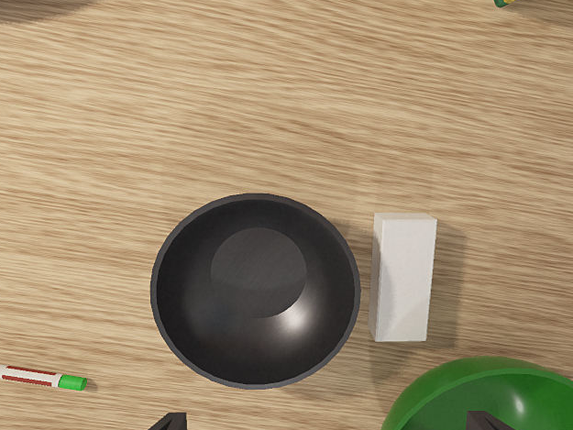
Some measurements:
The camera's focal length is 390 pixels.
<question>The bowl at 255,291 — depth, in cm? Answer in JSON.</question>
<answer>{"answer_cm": 22.3}</answer>
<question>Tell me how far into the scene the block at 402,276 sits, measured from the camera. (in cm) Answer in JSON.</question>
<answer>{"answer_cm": 20.8}</answer>
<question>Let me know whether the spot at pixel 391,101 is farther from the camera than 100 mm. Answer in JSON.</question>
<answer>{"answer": true}</answer>
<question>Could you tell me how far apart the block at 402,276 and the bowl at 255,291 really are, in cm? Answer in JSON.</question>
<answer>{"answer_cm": 8.1}</answer>
